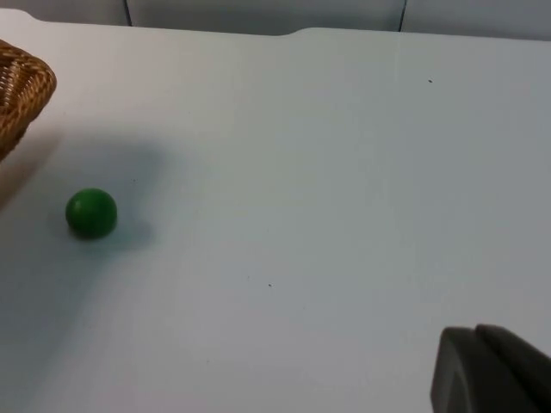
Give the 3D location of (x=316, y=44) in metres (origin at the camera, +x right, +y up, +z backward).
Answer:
(0.057, 0.241, -0.716)

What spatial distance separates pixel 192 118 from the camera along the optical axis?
60.9 centimetres

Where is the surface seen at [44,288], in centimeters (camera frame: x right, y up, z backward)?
(-19.8, -5.8, -45.5)

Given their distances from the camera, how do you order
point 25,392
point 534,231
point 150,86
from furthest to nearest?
1. point 150,86
2. point 534,231
3. point 25,392

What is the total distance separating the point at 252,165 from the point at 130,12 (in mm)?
400

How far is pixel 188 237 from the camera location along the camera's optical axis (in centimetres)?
49.4

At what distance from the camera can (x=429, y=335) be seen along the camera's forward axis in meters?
0.43

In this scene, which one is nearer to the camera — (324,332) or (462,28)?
(324,332)

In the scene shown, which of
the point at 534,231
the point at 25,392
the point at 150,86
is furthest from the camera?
the point at 150,86

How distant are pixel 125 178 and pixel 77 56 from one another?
245 millimetres

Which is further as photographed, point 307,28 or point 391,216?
point 307,28

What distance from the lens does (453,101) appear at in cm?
63.7

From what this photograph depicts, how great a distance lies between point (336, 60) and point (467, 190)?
26.2 centimetres

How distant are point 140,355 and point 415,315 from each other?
8.93 inches

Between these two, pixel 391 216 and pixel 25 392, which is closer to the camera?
pixel 25 392

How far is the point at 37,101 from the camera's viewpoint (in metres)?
0.47

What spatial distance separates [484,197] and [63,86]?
501 millimetres

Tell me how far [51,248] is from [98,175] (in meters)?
0.10

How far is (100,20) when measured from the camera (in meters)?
0.81

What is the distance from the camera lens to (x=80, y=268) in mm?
469

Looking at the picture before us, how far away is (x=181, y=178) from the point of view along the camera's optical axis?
0.55 metres

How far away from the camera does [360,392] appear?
399mm

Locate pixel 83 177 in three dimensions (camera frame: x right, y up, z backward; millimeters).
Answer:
(-197, 45, -542)
